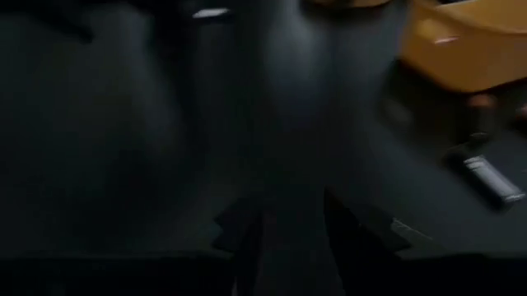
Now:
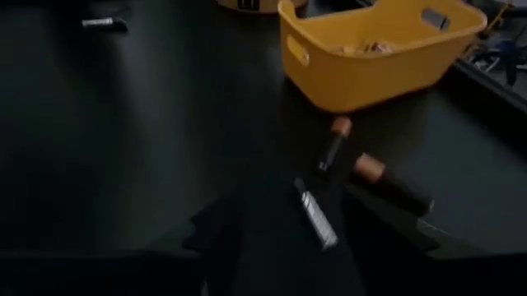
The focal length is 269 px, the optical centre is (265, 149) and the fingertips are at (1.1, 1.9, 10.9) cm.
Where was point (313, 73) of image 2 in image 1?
[453, 54]
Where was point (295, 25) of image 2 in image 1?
[441, 9]
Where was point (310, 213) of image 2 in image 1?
[484, 173]
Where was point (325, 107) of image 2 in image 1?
[458, 86]
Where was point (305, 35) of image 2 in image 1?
[460, 18]
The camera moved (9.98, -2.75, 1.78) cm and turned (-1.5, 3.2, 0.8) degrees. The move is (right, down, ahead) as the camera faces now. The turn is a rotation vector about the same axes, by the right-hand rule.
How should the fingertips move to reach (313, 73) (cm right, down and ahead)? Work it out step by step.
Match in image 1: (453, 54)
Lens distortion: small
With the camera's turn undone = (453, 54) rotated by (1.5, -3.2, -0.8) degrees = (432, 47)
Disparity in x = 432 - 313 = 119 px
Pixels from centre = 432 - 265 = 167 px
Depth = (focal length × move right - pixels from centre × move ahead) / disparity = (269 × 9.98 - 167 × 1.78) / 119 = (2684.62 - 297.26) / 119 = 2387.36 / 119 = 20.1 cm
Right of the camera = (x - centre x) × depth / focal length = (313 - 265) × 20.1 / 269 = 3.6 cm
Down from the camera = (y - centre y) × depth / focal length = (73 - 149) × 20.1 / 269 = -5.7 cm
From the fingertips = (right, down, depth) - fingertips = (3.6, -5.7, 20.1) - (1.1, 1.9, 10.9) = (2.5, -7.6, 9.2) cm
Between the fingers? no
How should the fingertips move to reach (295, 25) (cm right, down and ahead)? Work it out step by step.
Match in image 1: (441, 9)
Lens distortion: small
With the camera's turn undone = (441, 9) rotated by (1.5, -3.2, -0.8) degrees = (421, 3)
Disparity in x = 421 - 295 = 126 px
Pixels from centre = 421 - 265 = 156 px
Depth = (focal length × move right - pixels from centre × move ahead) / disparity = (269 × 9.98 - 156 × 1.78) / 126 = (2684.62 - 277.68) / 126 = 2406.94 / 126 = 19.1 cm
Right of the camera = (x - centre x) × depth / focal length = (295 - 265) × 19.1 / 269 = 2.1 cm
Down from the camera = (y - centre y) × depth / focal length = (25 - 149) × 19.1 / 269 = -8.8 cm
From the fingertips = (right, down, depth) - fingertips = (2.1, -8.8, 19.1) - (1.1, 1.9, 10.9) = (1.0, -10.7, 8.2) cm
Between the fingers? no
